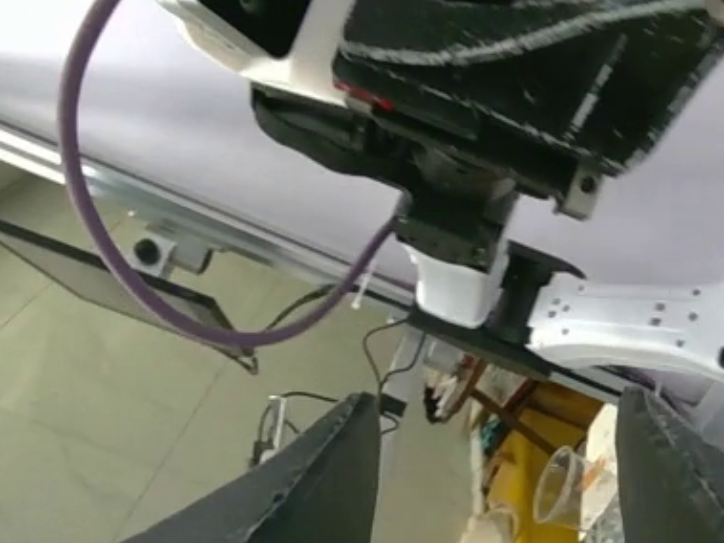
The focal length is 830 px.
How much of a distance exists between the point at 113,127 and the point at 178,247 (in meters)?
0.126

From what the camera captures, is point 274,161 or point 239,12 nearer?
point 239,12

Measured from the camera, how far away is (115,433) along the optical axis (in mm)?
3181

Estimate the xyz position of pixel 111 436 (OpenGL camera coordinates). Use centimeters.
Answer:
(-88.9, -60.4, -316.2)

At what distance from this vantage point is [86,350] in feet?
11.427

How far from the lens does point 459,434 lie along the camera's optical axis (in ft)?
12.115

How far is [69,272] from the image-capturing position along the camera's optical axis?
77.1 centimetres

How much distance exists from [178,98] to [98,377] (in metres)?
2.781

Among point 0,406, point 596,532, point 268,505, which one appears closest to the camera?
point 268,505

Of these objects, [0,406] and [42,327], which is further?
[42,327]

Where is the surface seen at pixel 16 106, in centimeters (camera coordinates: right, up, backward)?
(-31.6, 15.3, -83.9)

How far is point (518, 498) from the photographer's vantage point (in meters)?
3.021

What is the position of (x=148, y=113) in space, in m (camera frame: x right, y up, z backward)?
(-0.192, 0.144, -0.809)

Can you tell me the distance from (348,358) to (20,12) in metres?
2.731

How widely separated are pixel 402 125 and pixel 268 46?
4.8cm

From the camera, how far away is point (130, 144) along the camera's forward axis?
83.1 centimetres

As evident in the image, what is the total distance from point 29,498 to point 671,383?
255.1cm

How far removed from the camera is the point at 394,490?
3.347 meters

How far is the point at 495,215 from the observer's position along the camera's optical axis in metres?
0.382

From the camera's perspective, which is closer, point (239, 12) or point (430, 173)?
point (239, 12)

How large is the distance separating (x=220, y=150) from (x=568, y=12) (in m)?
0.626

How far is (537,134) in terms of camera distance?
0.254 m

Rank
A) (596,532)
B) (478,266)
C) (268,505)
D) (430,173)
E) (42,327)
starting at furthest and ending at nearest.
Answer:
1. (42,327)
2. (596,532)
3. (478,266)
4. (430,173)
5. (268,505)
